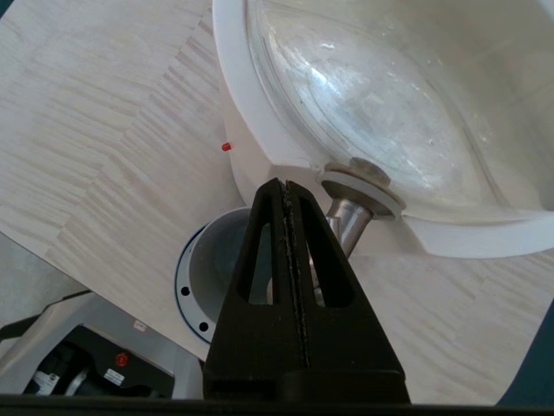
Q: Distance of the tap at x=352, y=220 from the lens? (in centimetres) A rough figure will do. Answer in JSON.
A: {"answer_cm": 14}
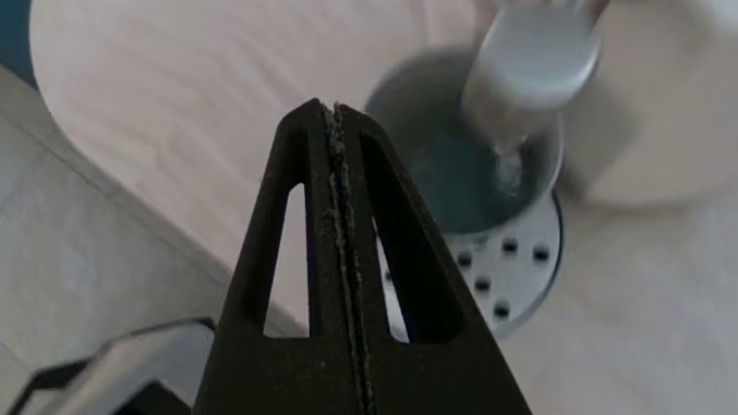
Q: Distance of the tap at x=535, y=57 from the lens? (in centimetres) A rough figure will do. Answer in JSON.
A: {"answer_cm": 16}
